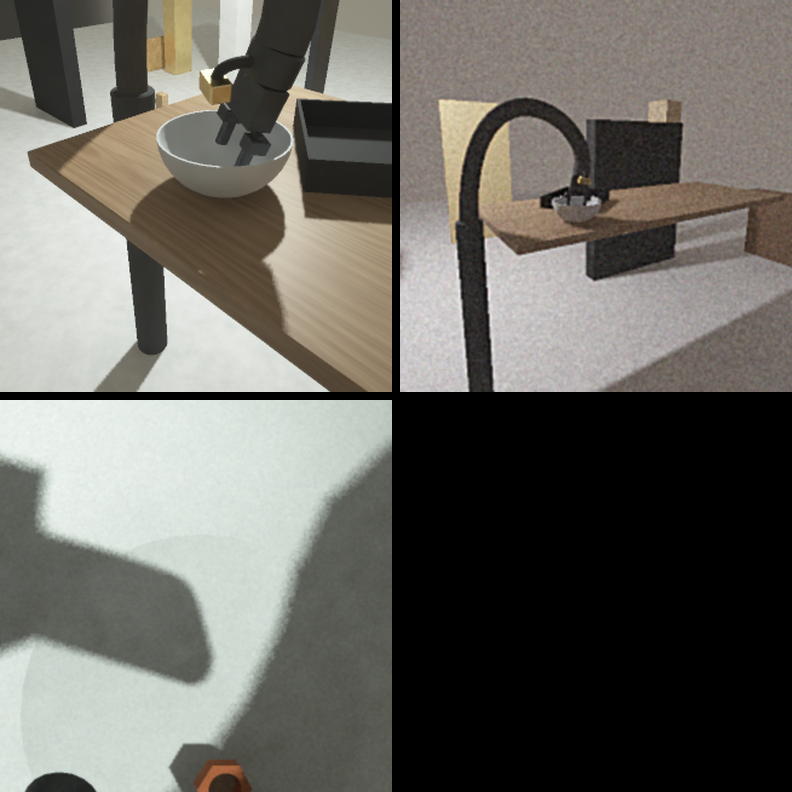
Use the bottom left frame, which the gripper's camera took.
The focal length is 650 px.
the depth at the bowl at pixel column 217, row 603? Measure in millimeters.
around 132 mm
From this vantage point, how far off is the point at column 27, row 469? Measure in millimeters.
around 116 mm
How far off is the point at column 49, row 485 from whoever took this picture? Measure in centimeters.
around 12.0 cm
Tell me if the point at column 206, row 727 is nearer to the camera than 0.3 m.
yes
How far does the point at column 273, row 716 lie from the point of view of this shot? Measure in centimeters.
around 13.4 cm
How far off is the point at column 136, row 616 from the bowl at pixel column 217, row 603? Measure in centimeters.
around 1.7 cm
